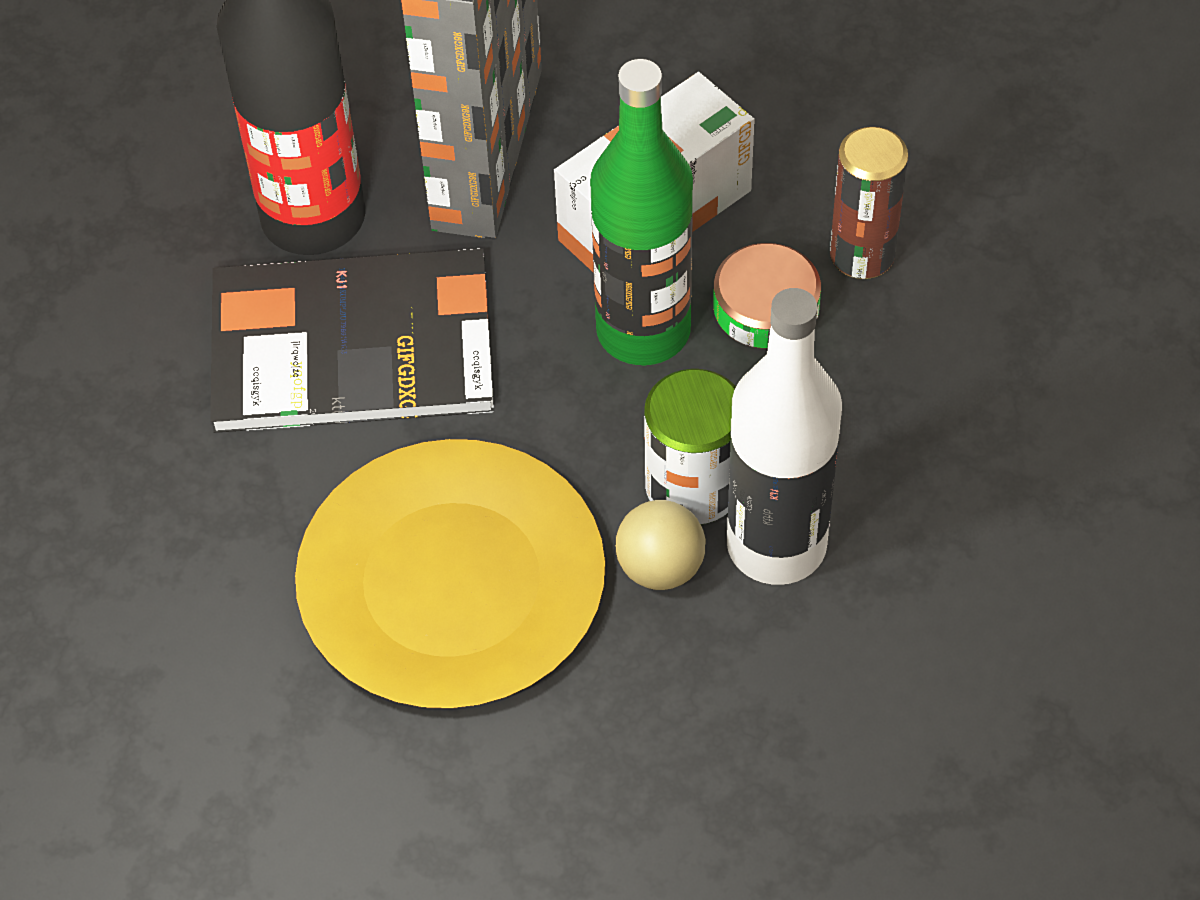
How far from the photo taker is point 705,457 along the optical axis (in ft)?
5.86

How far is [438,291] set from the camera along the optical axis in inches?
77.72

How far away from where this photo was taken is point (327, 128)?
1.90m

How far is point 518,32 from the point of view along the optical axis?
1983 millimetres

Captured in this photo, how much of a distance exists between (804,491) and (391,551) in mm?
330

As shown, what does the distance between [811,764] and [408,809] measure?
28.9cm

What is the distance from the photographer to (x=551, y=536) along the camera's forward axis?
1.86m

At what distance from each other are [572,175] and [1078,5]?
516mm

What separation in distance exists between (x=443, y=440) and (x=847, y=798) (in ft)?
1.37

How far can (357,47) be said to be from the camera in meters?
2.14

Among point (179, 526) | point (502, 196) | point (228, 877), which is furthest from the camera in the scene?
point (502, 196)

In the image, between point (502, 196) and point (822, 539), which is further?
point (502, 196)

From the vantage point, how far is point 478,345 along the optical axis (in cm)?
194.4

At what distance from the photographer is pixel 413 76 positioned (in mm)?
1867

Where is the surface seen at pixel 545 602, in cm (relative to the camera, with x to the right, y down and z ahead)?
(-4.1, 11.3, 182.8)

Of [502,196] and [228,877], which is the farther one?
[502,196]

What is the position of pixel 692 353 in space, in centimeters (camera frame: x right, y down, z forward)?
(7.4, -7.7, 195.5)
